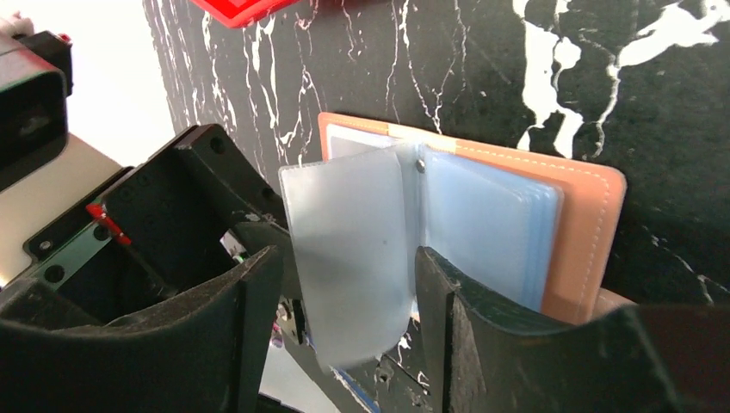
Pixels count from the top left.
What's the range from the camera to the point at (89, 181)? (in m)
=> 0.144 m
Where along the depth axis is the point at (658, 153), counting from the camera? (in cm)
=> 9.9 cm
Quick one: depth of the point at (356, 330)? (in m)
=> 0.160 m
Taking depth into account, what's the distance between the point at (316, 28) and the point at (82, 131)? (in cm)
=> 49.1 cm
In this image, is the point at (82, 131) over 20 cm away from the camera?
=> Yes
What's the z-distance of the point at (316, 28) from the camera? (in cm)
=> 20.5 cm
